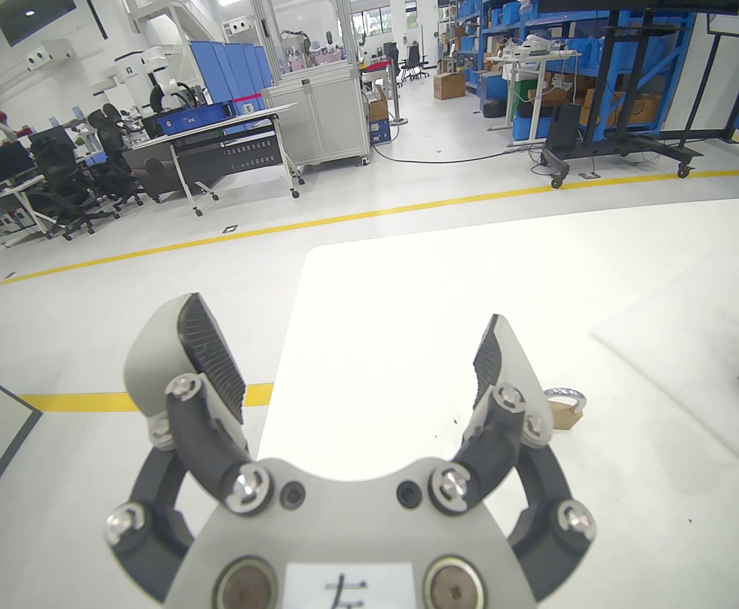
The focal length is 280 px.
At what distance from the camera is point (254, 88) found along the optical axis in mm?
5261

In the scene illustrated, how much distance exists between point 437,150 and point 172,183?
11.131 feet

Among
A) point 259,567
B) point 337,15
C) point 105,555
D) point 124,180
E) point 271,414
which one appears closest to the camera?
point 259,567

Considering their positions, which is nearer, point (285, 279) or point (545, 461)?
point (545, 461)

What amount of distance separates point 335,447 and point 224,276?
2.044 meters

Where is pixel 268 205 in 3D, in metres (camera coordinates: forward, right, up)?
(2.875, -0.945, 1.056)

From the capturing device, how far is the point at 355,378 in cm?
32.8

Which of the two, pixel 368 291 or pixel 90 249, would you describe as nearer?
pixel 368 291

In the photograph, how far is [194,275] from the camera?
2120mm

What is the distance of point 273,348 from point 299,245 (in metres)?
1.000

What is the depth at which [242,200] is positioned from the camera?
3.084 m

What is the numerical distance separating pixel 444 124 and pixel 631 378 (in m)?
4.966

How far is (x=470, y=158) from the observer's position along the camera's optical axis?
2935 millimetres

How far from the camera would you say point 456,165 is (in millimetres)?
2843

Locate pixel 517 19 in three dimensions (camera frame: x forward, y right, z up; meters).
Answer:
(3.687, 2.330, 4.220)

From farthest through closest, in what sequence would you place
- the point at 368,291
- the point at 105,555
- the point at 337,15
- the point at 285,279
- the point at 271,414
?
the point at 337,15
the point at 285,279
the point at 105,555
the point at 368,291
the point at 271,414

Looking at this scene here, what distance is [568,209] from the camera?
6.214 feet

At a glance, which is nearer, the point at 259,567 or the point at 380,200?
the point at 259,567

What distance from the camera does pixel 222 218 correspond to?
9.310 feet

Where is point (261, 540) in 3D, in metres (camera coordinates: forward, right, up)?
(0.053, -0.019, -0.046)

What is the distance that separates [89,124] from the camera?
341.8 cm

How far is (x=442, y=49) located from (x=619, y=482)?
28.496 feet

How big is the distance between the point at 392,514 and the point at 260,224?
2827 mm
